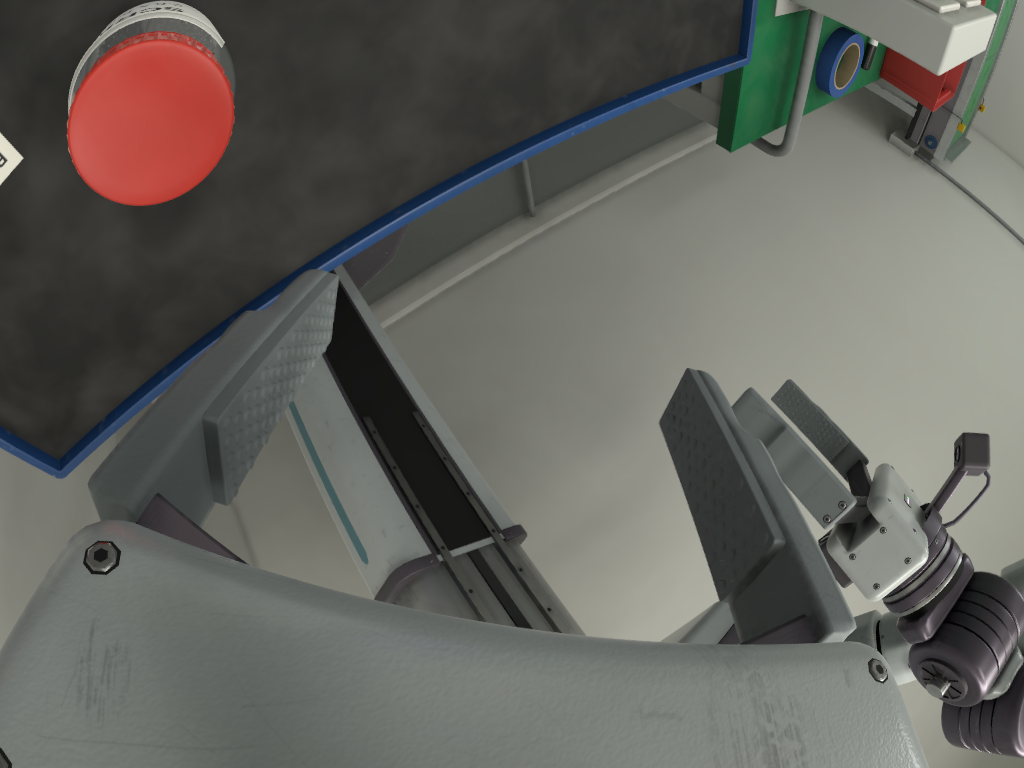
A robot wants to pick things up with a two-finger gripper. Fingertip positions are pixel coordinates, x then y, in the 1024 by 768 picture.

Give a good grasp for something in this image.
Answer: [[51, 111], [252, 95]]

